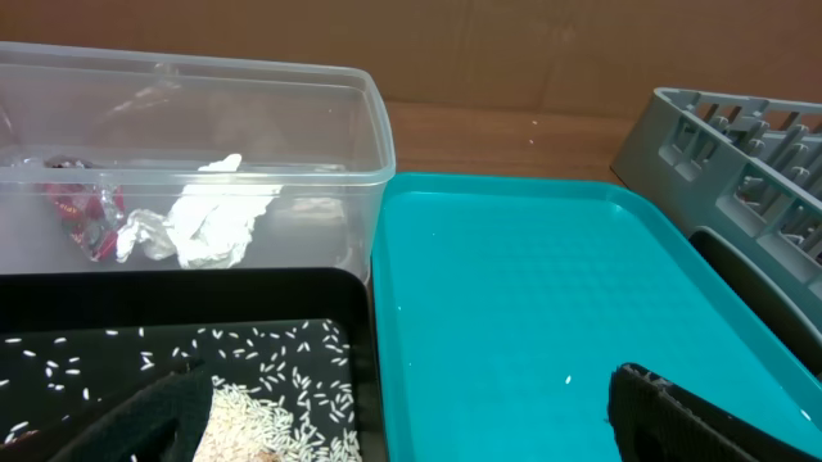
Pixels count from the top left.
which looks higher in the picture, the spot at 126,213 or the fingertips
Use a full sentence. The spot at 126,213 is higher in the picture.
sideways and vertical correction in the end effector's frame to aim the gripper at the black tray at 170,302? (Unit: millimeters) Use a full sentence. In the end effector's frame, pointing the fingers straight at the black tray at 170,302 calls for a shift of 149 mm left and 79 mm down.
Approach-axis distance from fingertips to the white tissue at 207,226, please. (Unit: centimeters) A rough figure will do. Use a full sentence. Projected onto the approach axis, the distance from the fingertips to the white tissue at 207,226 comes to 16 cm.
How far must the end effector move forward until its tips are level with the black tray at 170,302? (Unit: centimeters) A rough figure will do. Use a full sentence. Moving straight along its axis, the tool tip reaches the level of the black tray at 170,302 after 14 cm.
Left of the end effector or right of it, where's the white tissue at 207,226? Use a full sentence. With the gripper as reference, the white tissue at 207,226 sits to the left.
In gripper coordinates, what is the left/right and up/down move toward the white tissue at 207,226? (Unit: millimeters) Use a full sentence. In the gripper's frame, pointing the fingers straight at the white tissue at 207,226 calls for a shift of 125 mm left and 36 mm down.
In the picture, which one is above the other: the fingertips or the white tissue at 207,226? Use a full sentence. In the picture, the white tissue at 207,226 is above the fingertips.
